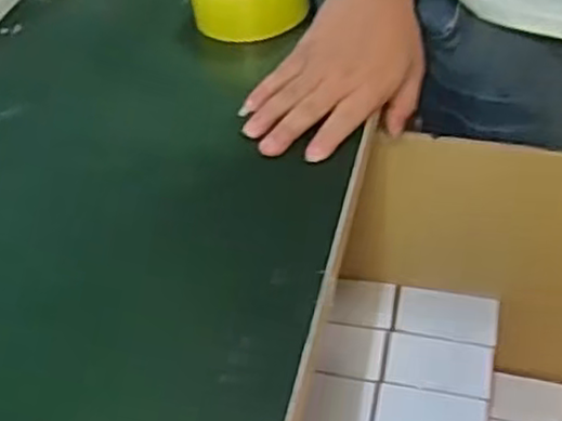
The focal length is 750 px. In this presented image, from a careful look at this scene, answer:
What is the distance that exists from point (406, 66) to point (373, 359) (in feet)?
0.901

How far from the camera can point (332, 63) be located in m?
0.599

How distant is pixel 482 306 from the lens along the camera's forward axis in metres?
0.754

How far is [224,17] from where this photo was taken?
0.701 m

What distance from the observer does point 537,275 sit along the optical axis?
880 mm

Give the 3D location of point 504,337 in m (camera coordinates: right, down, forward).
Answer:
(0.266, 0.154, 0.917)

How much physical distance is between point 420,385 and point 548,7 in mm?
339

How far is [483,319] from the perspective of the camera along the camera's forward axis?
2.448 ft

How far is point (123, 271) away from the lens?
19.72 inches

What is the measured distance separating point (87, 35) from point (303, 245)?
1.183ft

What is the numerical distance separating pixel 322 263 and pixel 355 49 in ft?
0.626

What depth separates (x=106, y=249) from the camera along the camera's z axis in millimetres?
516

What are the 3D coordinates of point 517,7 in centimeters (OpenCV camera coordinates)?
(18.7, -16.1, 63.0)

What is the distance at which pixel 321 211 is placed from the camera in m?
0.534

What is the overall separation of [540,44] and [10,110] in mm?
452

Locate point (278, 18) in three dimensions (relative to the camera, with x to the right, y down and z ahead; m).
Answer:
(-0.004, -0.173, 0.702)

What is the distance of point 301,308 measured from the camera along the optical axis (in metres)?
0.473
